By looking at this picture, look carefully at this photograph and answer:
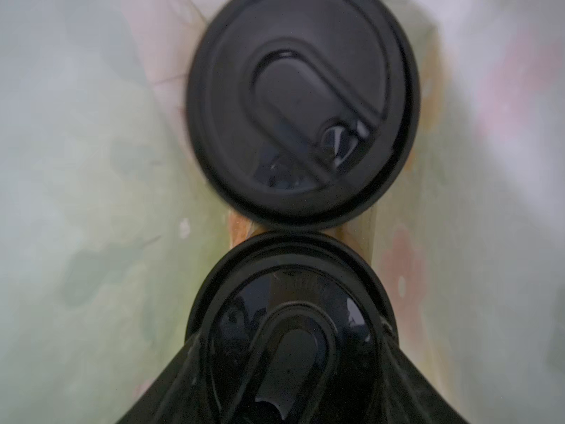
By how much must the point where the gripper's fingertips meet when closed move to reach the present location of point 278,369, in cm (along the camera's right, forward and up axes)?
(-0.3, -1.5, 0.0)

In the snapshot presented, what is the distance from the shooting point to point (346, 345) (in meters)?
0.079

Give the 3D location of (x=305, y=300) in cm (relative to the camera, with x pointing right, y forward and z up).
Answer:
(0.8, 8.1, -2.8)

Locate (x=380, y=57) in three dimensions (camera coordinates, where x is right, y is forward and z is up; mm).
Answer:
(31, 74, 46)

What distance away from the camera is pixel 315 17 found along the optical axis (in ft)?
0.242

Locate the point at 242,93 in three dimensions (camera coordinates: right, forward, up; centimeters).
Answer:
(-1.3, 7.7, 3.6)

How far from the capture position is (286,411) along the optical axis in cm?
8.1

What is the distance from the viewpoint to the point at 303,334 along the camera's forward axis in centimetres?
8.0

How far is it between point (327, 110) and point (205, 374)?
0.087 metres

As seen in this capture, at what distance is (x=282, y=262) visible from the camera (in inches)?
3.22

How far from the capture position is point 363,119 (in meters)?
0.077

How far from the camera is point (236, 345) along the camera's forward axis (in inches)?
3.22

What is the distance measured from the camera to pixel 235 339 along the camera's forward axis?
0.269 feet

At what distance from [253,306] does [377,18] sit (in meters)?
0.095

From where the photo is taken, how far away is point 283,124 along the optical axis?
0.079m

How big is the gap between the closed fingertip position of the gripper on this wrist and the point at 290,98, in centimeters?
8.6

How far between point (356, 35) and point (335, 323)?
8.7 centimetres

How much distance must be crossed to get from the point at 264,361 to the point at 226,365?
0.013 metres

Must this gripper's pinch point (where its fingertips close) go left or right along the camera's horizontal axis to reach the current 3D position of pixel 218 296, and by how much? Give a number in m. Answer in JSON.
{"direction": "left", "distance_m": 0.023}

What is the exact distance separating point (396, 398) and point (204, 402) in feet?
0.180

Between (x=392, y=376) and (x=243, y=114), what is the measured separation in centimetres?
8.6
